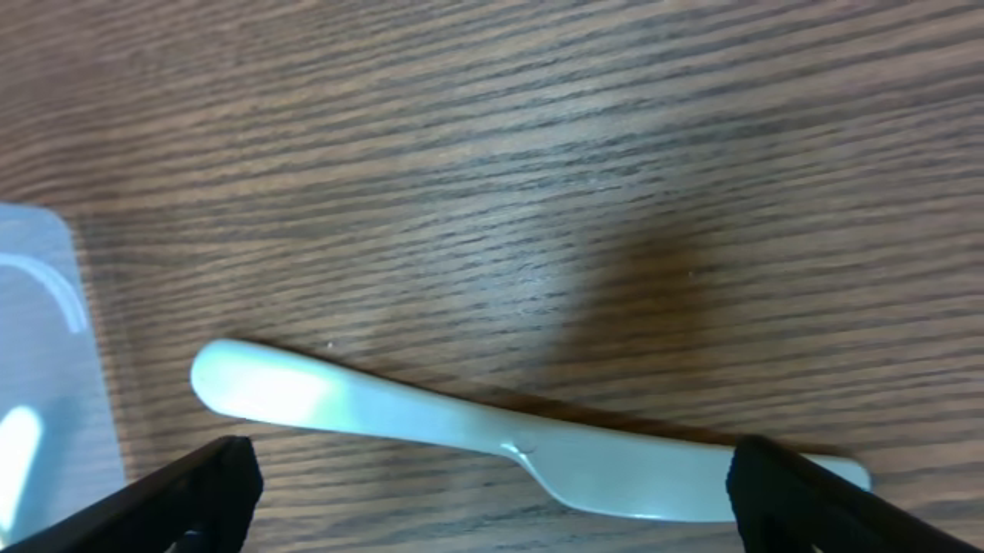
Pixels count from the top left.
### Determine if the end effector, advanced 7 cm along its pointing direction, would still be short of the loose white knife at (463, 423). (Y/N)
N

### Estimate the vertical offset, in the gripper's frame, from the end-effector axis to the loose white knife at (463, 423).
down: 2.0 cm

